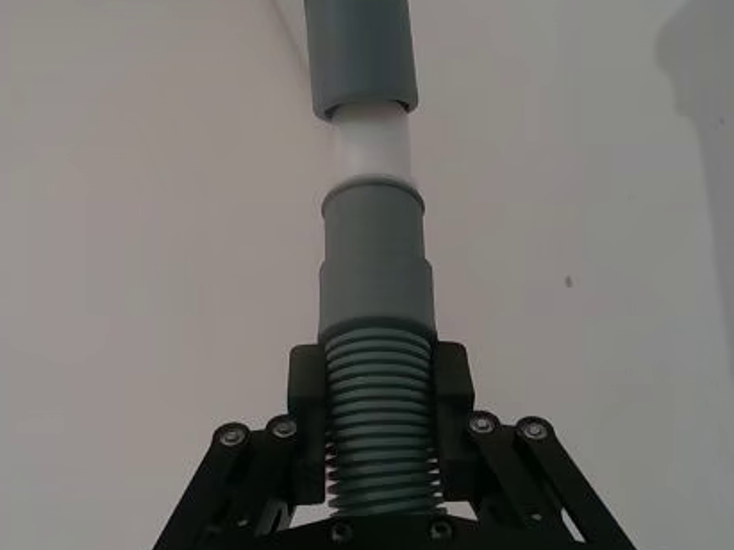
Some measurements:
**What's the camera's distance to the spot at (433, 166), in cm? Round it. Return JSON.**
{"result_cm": 45}

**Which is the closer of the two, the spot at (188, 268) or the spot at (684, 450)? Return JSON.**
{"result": "spot at (684, 450)"}

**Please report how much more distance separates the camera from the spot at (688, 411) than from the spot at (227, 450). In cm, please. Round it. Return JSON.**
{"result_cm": 14}

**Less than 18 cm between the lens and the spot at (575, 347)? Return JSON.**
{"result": false}

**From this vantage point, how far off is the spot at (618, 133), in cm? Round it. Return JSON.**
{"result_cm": 32}

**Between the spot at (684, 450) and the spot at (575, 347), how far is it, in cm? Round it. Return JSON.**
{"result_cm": 7}

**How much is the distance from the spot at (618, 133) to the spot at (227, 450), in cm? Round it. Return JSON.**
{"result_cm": 24}

